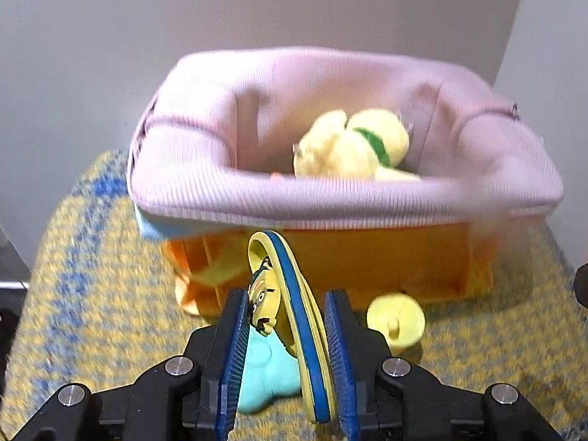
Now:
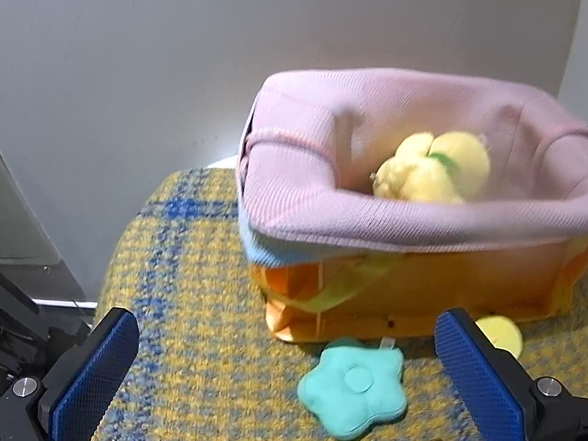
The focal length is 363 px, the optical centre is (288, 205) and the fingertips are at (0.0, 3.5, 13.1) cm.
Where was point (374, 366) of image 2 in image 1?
[271, 340]
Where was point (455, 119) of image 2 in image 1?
[370, 97]
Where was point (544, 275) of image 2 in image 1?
[455, 255]
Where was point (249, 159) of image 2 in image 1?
[144, 138]
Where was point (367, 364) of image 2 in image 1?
[265, 337]
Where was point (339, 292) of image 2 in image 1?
[229, 266]
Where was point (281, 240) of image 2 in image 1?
[160, 216]
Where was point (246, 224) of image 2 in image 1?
[135, 202]
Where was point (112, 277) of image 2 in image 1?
[42, 254]
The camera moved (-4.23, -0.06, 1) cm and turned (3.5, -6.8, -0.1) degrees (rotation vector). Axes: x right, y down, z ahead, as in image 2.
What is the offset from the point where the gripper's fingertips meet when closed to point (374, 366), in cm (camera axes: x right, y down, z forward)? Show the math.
In image 1: (271, 340)
Lens distortion: too large to triangulate
Depth by eye ≈ 23.6 cm
Right of the camera ≈ 6.1 cm
Down from the camera ≈ 11.5 cm
From the fingertips = (right, down, depth) - fingertips = (6.1, 11.5, 23.6) - (0.0, 3.5, 13.1) = (6.1, 8.0, 10.5) cm
Would closing now pinch that exact spot? no
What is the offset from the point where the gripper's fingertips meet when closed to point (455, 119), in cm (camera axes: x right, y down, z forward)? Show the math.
In image 1: (370, 97)
Lens distortion: too large to triangulate
Depth by eye ≈ 31.0 cm
Right of the camera ≈ 15.8 cm
Down from the camera ≈ -8.1 cm
From the fingertips = (right, down, depth) - fingertips = (15.8, -8.1, 31.0) - (0.0, 3.5, 13.1) = (15.8, -11.6, 17.9) cm
Would closing now pinch that exact spot? no
